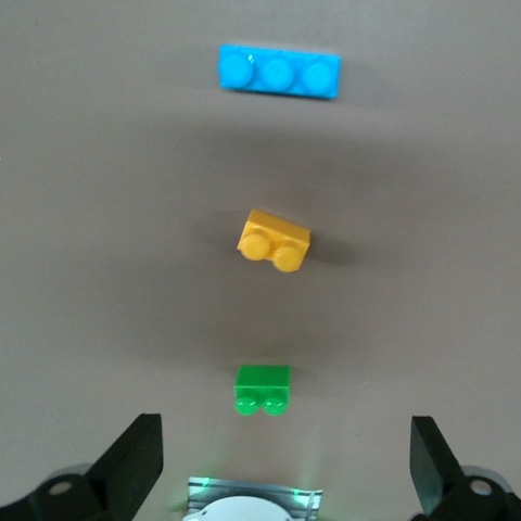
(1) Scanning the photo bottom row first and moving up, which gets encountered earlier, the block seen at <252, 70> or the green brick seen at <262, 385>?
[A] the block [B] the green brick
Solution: B
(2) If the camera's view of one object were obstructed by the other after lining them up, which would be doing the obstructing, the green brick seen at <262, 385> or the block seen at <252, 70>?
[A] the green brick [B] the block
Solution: B
